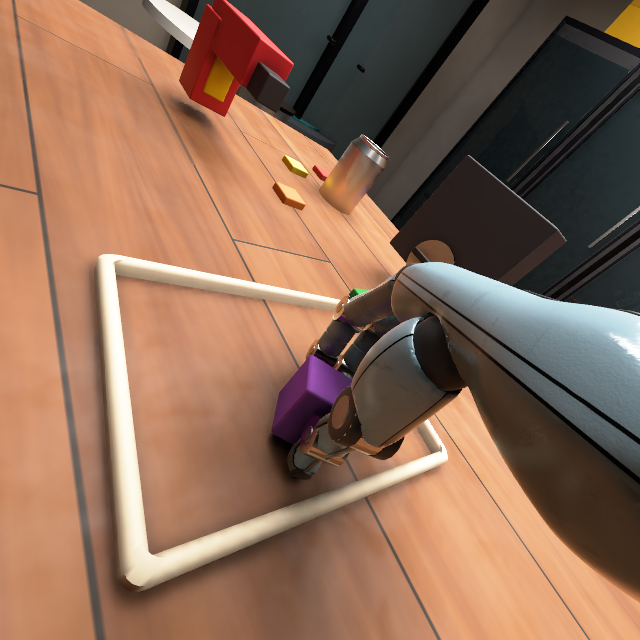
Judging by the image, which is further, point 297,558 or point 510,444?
point 297,558

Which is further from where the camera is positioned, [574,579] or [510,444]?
[574,579]

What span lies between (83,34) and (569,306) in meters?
0.58

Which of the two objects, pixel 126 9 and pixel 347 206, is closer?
pixel 347 206

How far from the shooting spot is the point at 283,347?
238mm

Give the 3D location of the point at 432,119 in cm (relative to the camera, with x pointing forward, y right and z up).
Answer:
(426.7, 141.9, 252.9)

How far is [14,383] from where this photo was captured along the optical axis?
12.9 cm

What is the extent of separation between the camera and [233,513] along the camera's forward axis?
14.4 cm

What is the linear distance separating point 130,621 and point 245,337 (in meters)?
0.14

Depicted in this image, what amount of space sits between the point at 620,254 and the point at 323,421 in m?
2.85

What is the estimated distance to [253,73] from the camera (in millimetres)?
341

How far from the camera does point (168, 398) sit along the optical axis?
0.16 meters

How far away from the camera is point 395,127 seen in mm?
3929

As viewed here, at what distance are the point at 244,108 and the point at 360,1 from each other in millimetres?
3111

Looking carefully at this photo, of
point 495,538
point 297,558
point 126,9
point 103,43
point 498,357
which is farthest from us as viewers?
point 126,9

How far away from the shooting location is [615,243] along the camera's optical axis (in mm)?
2205

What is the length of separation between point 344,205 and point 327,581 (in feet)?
1.63

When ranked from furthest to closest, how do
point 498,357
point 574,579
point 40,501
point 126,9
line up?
point 126,9
point 574,579
point 40,501
point 498,357

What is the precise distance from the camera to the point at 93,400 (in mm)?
141

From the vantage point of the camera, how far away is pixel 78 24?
0.42 m

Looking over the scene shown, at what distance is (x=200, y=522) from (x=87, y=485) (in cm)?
4.4

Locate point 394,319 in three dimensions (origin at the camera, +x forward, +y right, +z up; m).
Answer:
(0.191, 0.042, 0.000)

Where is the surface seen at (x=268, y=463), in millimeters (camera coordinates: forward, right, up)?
(170, -26, -72)
